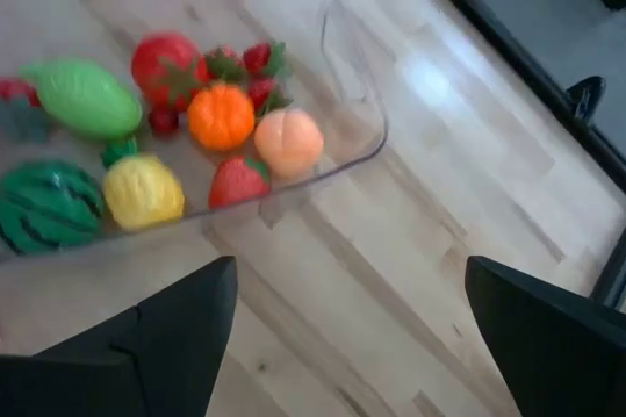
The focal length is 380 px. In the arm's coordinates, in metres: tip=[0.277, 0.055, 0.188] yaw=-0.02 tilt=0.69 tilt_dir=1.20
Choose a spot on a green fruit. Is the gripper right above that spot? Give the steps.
Green fruit: pixel (85, 99)
Spot straight below the gripper: (272, 301)
Gap right in the image ~ -0.140 m
Gap up in the image ~ 0.131 m
Image right, in the arm's axes = (cos(yaw), sin(yaw)) = (cos(-0.02), sin(-0.02)) = (1.000, -0.020)
Image up, in the arm's axes = (-sin(yaw), cos(yaw)) = (0.020, 1.000)
Move = gap right * image right + gap up * image up = -0.140 * (1.000, -0.020) + 0.131 * (0.020, 1.000) = (-0.137, 0.134) m
Target = tip + move = (0.277, 0.055) + (-0.137, 0.134) = (0.140, 0.189) m
Length of the move = sqrt((-0.137)**2 + 0.134**2) = 0.192 m
Lined up (within 0.02 m)? 0.192 >= 0.02, so no
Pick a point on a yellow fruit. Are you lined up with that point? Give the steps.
Yellow fruit: pixel (144, 195)
Spot straight below the gripper: (272, 301)
Gap right in the image ~ -0.092 m
Gap up in the image ~ 0.063 m
Image right, in the arm's axes = (cos(yaw), sin(yaw)) = (cos(-0.02), sin(-0.02)) = (1.000, -0.020)
Image up, in the arm's axes = (-sin(yaw), cos(yaw)) = (0.020, 1.000)
Move = gap right * image right + gap up * image up = -0.092 * (1.000, -0.020) + 0.063 * (0.020, 1.000) = (-0.091, 0.065) m
Target = tip + move = (0.277, 0.055) + (-0.091, 0.065) = (0.186, 0.120) m
Length of the move = sqrt((-0.091)**2 + 0.065**2) = 0.112 m
Lined up (within 0.02 m)? 0.112 >= 0.02, so no
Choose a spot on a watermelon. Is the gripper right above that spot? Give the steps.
Watermelon: pixel (45, 201)
Spot straight below the gripper: (272, 301)
Gap right in the image ~ -0.141 m
Gap up in the image ~ 0.051 m
Image right, in the arm's axes = (cos(yaw), sin(yaw)) = (cos(-0.02), sin(-0.02)) = (1.000, -0.020)
Image up, in the arm's axes = (-sin(yaw), cos(yaw)) = (0.020, 1.000)
Move = gap right * image right + gap up * image up = -0.141 * (1.000, -0.020) + 0.051 * (0.020, 1.000) = (-0.140, 0.054) m
Target = tip + move = (0.277, 0.055) + (-0.140, 0.054) = (0.137, 0.109) m
Length of the move = sqrt((-0.140)**2 + 0.054**2) = 0.150 m
Lined up (within 0.02 m)? 0.150 >= 0.02, so no
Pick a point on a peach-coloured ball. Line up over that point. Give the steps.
Peach-coloured ball: pixel (288, 137)
Spot straight below the gripper: (272, 301)
Gap right in the image ~ 0.002 m
Gap up in the image ~ 0.120 m
Image right, in the arm's axes = (cos(yaw), sin(yaw)) = (cos(-0.02), sin(-0.02)) = (1.000, -0.020)
Image up, in the arm's axes = (-sin(yaw), cos(yaw)) = (0.020, 1.000)
Move = gap right * image right + gap up * image up = 0.002 * (1.000, -0.020) + 0.120 * (0.020, 1.000) = (0.004, 0.120) m
Target = tip + move = (0.277, 0.055) + (0.004, 0.120) = (0.281, 0.175) m
Length of the move = sqrt(0.004**2 + 0.120**2) = 0.120 m
Lined up to begin with (within 0.02 m)? 0.120 >= 0.02, so no
